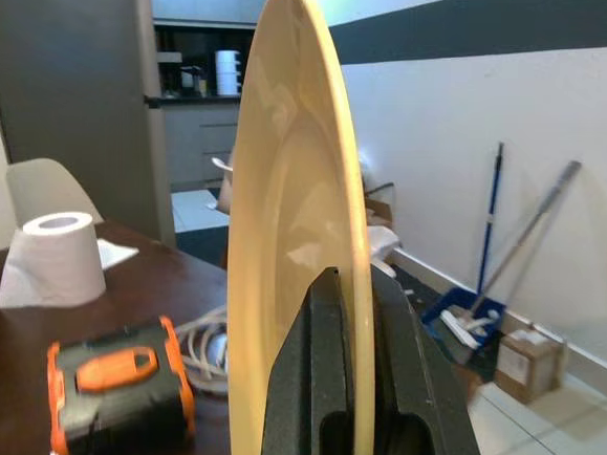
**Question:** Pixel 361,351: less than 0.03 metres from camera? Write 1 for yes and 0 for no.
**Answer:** 0

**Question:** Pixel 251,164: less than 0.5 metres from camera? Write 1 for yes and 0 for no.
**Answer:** 1

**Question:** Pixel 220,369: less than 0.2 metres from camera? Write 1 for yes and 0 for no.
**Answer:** 0

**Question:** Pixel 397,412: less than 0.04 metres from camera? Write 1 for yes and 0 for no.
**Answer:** 0

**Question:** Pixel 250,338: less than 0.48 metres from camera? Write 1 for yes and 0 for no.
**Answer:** 1

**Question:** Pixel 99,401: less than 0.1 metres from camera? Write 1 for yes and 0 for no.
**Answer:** 0

